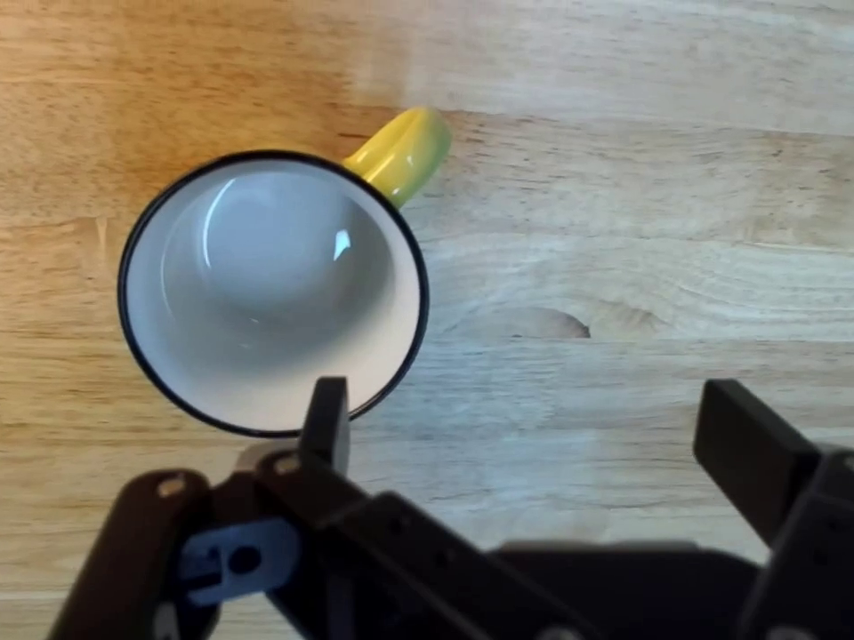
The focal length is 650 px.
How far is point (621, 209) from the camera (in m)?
0.301
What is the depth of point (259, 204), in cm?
27.3
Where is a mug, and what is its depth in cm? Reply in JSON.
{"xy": [272, 281], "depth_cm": 28.6}
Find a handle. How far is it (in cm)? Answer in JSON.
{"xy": [398, 158], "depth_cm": 21.0}
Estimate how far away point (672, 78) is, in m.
0.282
